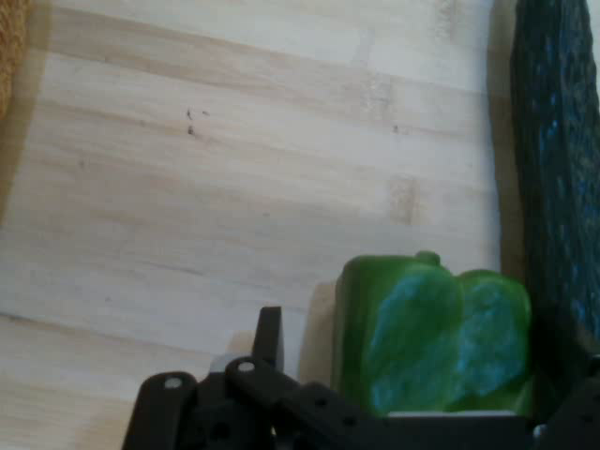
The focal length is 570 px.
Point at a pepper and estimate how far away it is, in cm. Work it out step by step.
Position in the image: (429, 339)
Edge pixels: (334, 333), (528, 333)
Apparent span = 528 − 334 = 194 px
Real span ≈ 6.4 cm
Distance = focal length × real span / apparent span = 570 × 6.4 / 194 = 18.8 cm
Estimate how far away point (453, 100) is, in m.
0.271
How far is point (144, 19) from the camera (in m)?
0.273
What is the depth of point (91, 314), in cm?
23.3
